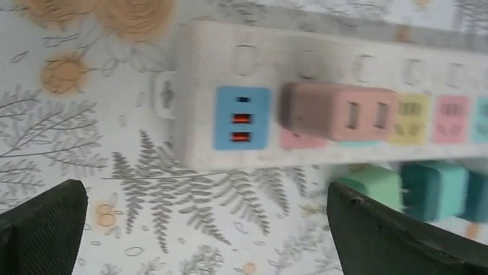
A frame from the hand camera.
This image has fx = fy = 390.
**Question:** In the camera's image, would moving the strip straight to the right head it toward the plug?
A: no
B: yes
**Answer:** B: yes

**Question:** Were the wrist camera rolled upside down about its lens axis, would the strip show up to the left or right of the plug?
A: left
B: right
**Answer:** B: right

